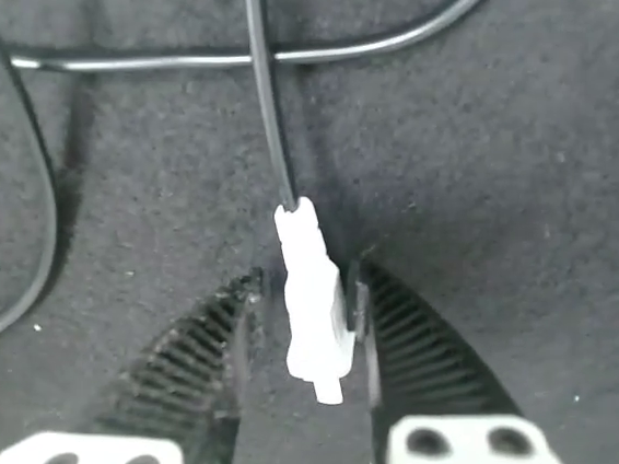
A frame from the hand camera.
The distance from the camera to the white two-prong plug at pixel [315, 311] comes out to 11.4 cm.
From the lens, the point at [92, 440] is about 7.8 cm away.
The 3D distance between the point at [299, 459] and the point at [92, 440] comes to 10.4 cm.
